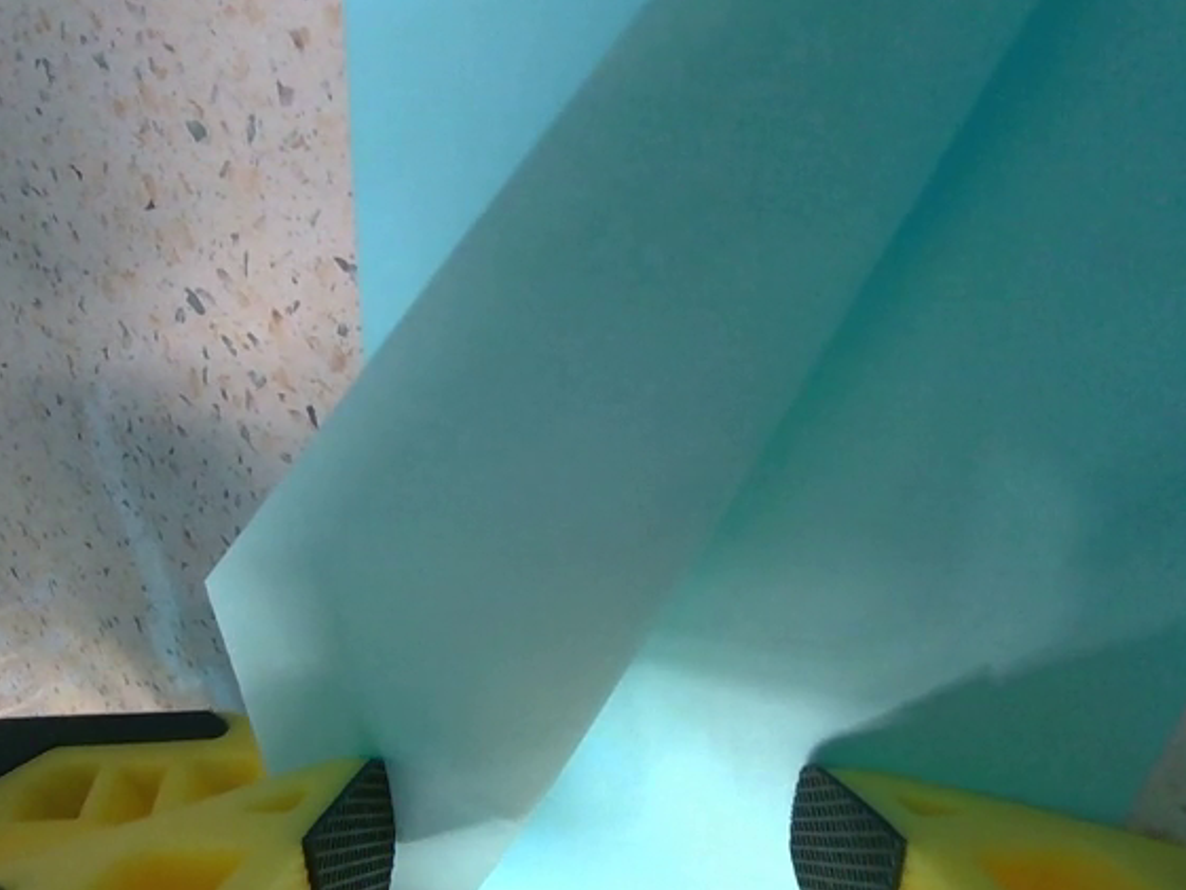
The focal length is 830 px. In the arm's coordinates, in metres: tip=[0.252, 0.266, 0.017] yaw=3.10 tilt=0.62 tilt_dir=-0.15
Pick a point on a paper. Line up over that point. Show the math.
Paper: pixel (821, 404)
Going straight down, the gripper lands at: (660, 740)
Error right in the picture ≈ 0.016 m
Error up in the picture ≈ 0.046 m
Picture right, in the arm's axes = (cos(yaw), sin(yaw)) = (cos(3.10), sin(3.10)) = (-0.999, 0.042)
Picture up, in the arm's axes = (-sin(yaw), cos(yaw)) = (-0.042, -0.999)
Move = error right · picture right + error up · picture up = 0.016 · (-0.999, 0.042) + 0.046 · (-0.042, -0.999) = (-0.018, -0.045) m
Target = tip + move = (0.252, 0.266) + (-0.018, -0.045) = (0.234, 0.221) m
Distance to move = √((-0.018)² + (-0.045)²) = 0.048 m
Lined up before the move (within 0.02 m)? 0.048 ≥ 0.02, so no
